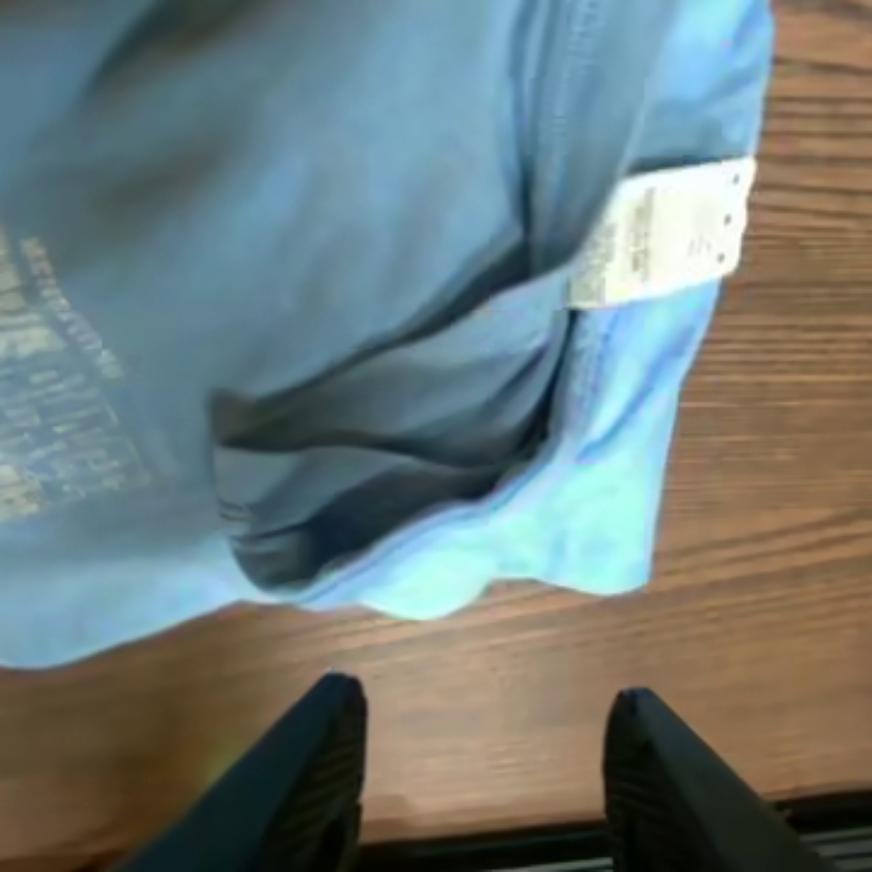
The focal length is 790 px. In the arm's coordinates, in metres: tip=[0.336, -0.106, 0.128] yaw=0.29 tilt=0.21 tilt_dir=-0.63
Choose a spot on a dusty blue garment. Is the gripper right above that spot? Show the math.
Dusty blue garment: at (163, 366)
Where the gripper would land: (435, 353)
Gap right in the image ≈ -0.057 m
Gap up in the image ≈ -0.001 m
Image right, in the arm's axes = (cos(yaw), sin(yaw)) = (cos(0.29), sin(0.29)) = (0.958, 0.286)
Image up, in the arm's axes = (-sin(yaw), cos(yaw)) = (-0.286, 0.958)
Move = gap right * image right + gap up * image up = -0.057 * (0.958, 0.286) + (-0.001) * (-0.286, 0.958) = (-0.054, -0.017) m
New position = tip + move = (0.336, -0.106) + (-0.054, -0.017) = (0.282, -0.123) m
Distance to move = sqrt((-0.054)^2 + (-0.017)^2) = 0.057 m
Lined up (within 0.02 m)? 0.057 >= 0.02, so no
